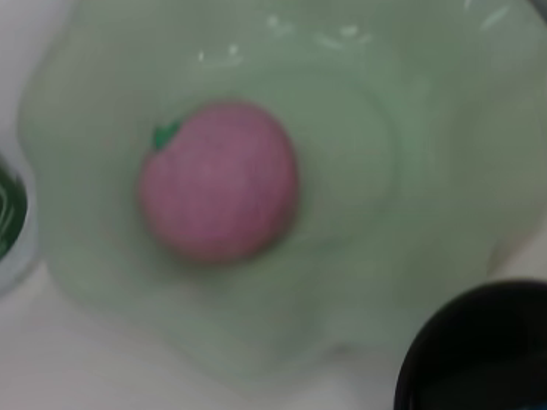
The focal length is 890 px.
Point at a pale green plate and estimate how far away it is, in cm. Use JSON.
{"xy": [342, 14], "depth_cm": 42.2}
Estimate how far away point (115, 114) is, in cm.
38.2
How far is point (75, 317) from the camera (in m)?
0.378
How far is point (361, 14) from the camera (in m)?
0.420
